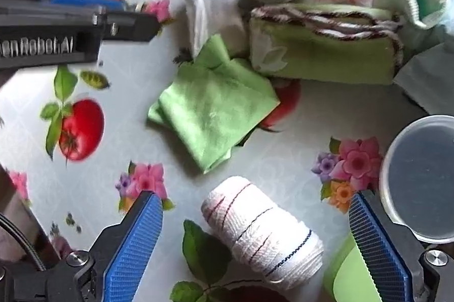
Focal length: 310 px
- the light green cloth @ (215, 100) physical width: 7.8 cm
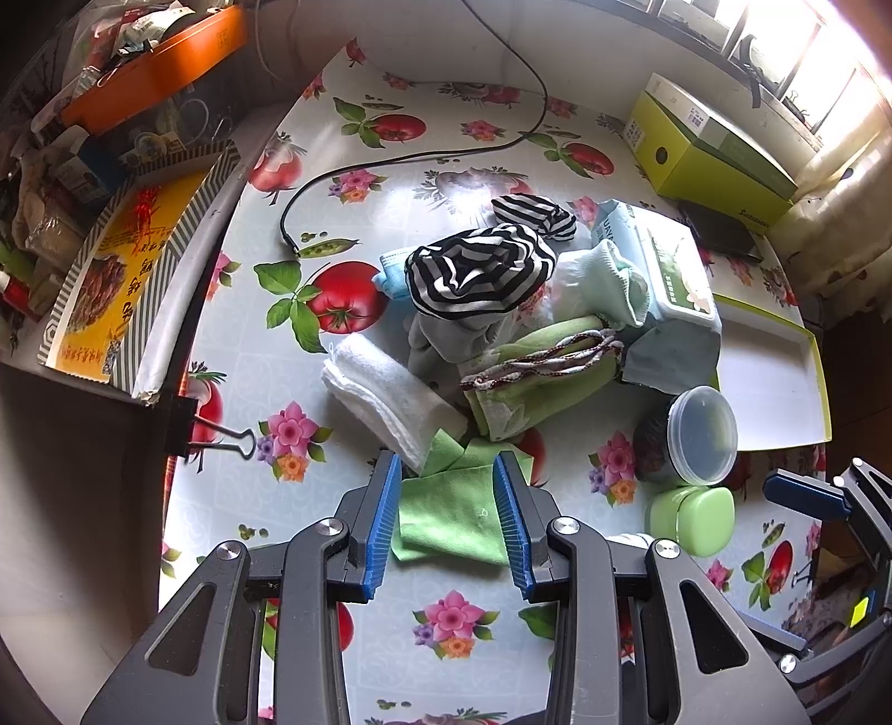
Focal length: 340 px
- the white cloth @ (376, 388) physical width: 4.5 cm
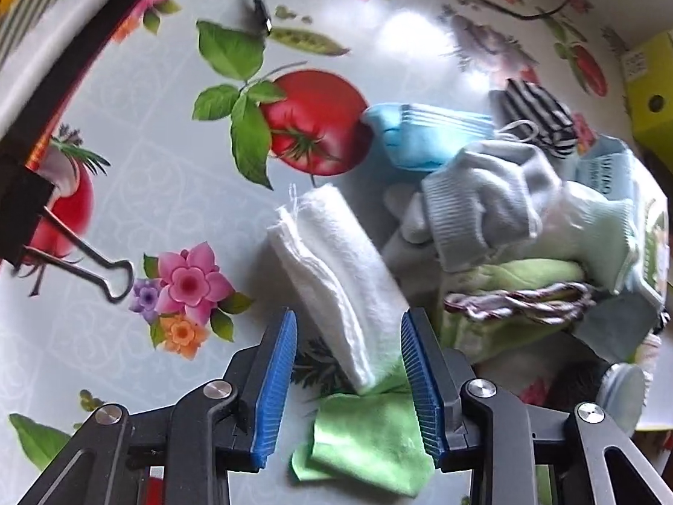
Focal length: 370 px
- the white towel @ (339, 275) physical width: 4.4 cm
